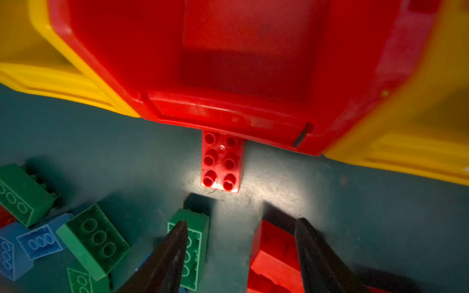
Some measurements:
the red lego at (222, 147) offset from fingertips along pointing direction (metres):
0.05
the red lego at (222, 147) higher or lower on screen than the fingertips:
higher
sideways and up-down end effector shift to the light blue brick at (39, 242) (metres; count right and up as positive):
[-0.22, -0.10]
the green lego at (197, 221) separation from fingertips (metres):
0.06
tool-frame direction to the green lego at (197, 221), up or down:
down
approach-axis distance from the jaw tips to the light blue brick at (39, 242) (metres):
0.06
